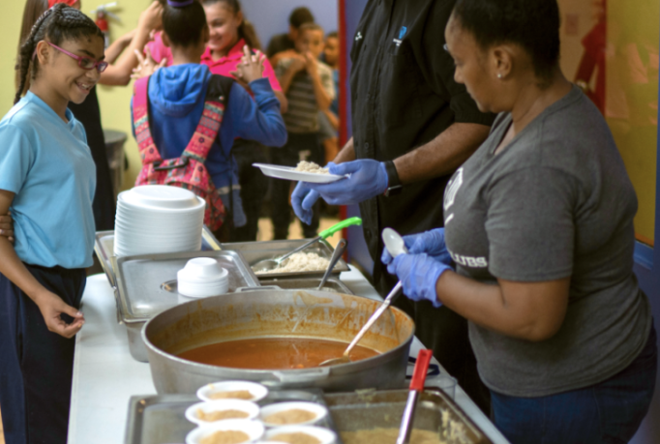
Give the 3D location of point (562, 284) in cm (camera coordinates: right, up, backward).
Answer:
(32, -8, -131)

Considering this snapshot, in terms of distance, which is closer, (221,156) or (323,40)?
(221,156)

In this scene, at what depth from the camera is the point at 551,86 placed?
1394 mm

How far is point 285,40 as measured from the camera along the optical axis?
6.41m

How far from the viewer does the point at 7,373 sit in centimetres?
200

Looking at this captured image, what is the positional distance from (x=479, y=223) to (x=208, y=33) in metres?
2.19

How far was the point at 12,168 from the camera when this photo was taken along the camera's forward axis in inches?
71.4

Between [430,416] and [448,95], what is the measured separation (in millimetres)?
995

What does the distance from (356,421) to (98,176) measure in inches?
95.9

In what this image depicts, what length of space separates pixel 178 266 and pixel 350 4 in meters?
3.26

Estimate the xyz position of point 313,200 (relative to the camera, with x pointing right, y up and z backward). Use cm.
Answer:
(-4, 5, -222)

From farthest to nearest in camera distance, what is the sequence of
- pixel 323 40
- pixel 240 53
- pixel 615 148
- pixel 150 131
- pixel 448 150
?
pixel 323 40, pixel 240 53, pixel 150 131, pixel 448 150, pixel 615 148

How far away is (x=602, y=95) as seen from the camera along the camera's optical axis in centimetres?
296

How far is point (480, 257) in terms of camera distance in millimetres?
1432

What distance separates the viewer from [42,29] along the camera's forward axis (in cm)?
195

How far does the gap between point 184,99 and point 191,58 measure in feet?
0.50

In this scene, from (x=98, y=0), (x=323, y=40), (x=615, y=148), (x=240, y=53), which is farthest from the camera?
(x=323, y=40)

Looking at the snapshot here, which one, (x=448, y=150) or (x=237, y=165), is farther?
(x=237, y=165)

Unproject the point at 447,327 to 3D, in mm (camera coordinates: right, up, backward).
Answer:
(254, -227, -2079)

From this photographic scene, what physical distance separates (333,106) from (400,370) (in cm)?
505

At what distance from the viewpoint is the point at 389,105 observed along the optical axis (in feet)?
7.20

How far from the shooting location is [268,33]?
7468 mm

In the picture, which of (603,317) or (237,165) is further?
(237,165)
